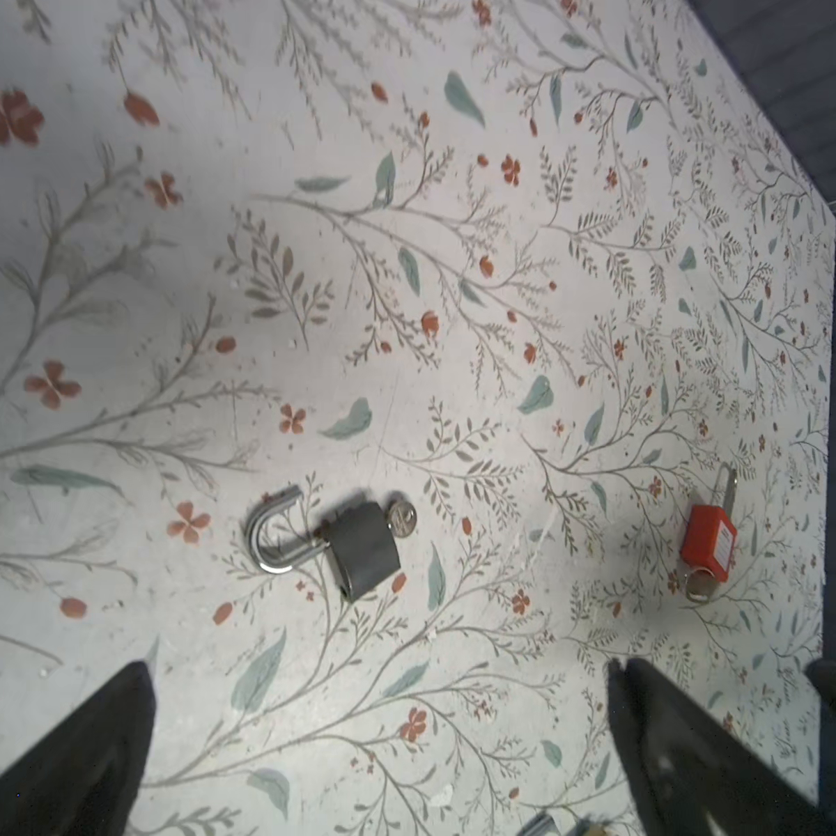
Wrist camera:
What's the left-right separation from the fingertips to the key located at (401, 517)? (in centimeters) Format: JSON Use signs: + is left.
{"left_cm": -1.1}
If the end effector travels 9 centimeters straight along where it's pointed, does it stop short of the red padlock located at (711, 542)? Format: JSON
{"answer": true}
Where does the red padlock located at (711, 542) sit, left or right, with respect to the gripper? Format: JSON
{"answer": "right"}
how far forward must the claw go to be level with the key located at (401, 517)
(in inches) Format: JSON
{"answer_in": 4.8}
